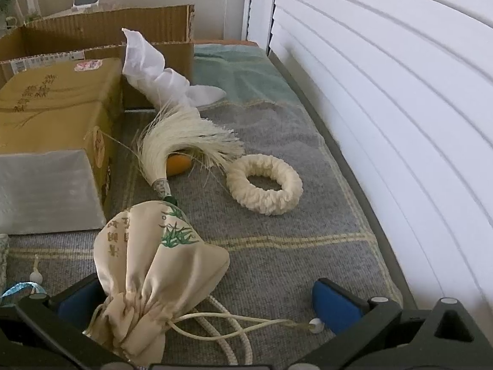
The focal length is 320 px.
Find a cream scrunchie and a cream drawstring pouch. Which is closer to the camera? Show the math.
Cream scrunchie: at (268, 202), depth ≈ 17.6 cm
Cream drawstring pouch: at (157, 267), depth ≈ 12.4 cm
Compare the depths: 12.4 < 17.6
Answer: cream drawstring pouch
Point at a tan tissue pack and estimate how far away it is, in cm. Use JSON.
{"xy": [31, 166], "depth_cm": 13.8}
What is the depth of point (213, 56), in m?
0.37
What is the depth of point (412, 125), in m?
0.16
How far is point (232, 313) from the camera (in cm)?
14.4
